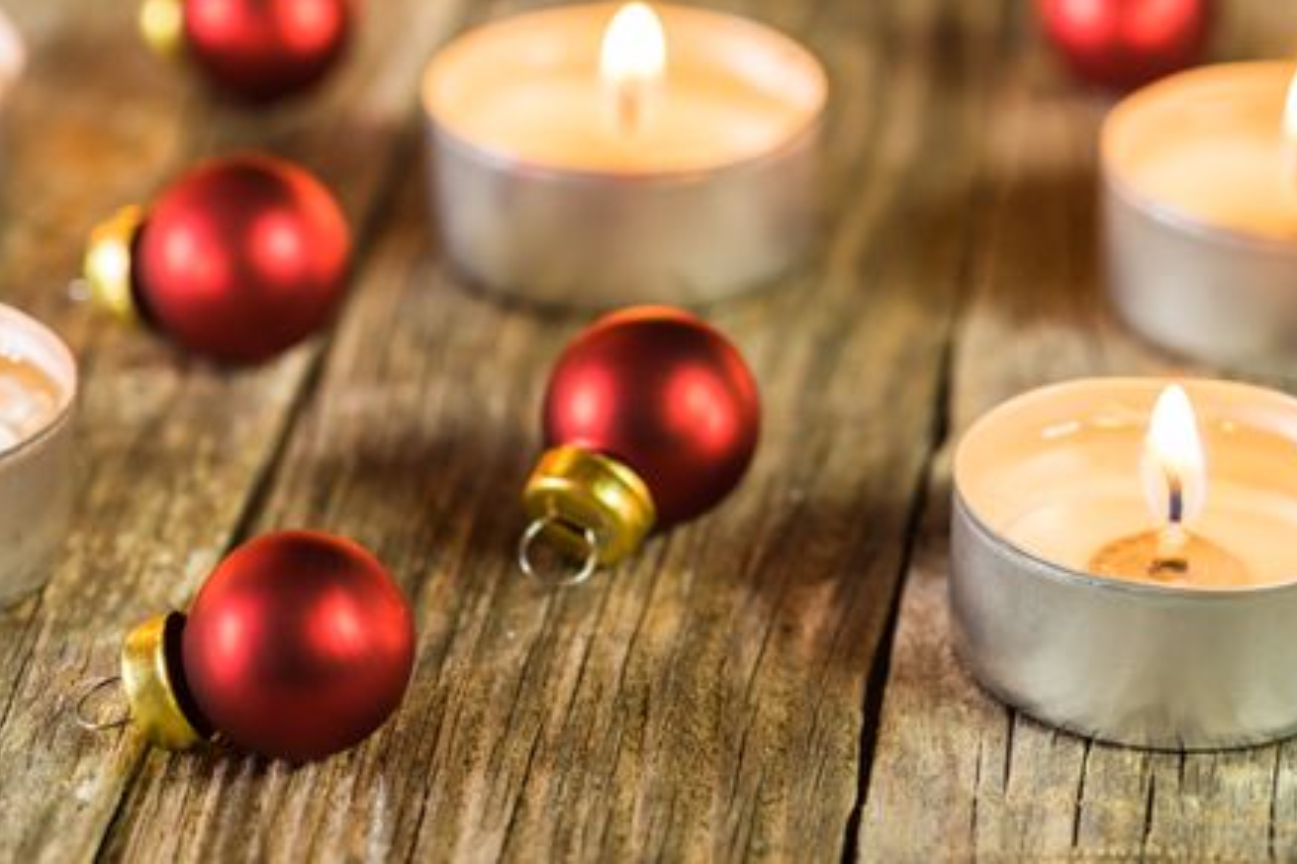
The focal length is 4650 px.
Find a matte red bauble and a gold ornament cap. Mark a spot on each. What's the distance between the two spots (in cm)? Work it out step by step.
Matte red bauble: pixel (277, 651), depth ≈ 37.2 cm
Gold ornament cap: pixel (586, 509), depth ≈ 40.3 cm
Gap in the image plane ≈ 2.7 cm
Depth gap = 40.3 − 37.2 = 3.1 cm
Straight-line distance = √(gap in the image plane² + depth gap²) = √(2.7² + 3.1²) = 4.1 cm
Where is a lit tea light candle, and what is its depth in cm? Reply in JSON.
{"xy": [624, 152], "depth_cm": 47.2}
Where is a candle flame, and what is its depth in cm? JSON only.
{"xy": [1173, 461], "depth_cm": 39.2}
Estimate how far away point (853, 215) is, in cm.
47.9
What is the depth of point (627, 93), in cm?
46.6
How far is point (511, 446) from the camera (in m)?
0.432
